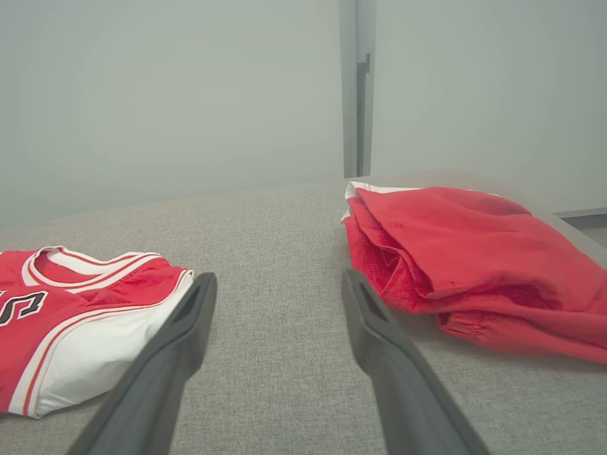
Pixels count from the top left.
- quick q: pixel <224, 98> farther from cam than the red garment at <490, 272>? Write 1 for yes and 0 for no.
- 1
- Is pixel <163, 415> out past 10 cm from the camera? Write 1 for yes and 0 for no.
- 0
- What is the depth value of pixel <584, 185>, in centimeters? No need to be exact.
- It's 89 cm away.
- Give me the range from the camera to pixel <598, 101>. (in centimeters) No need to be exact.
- Approximately 78 cm.
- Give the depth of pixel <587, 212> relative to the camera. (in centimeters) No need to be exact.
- Its depth is about 94 cm.
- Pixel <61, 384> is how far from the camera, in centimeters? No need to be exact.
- 16 cm or so.
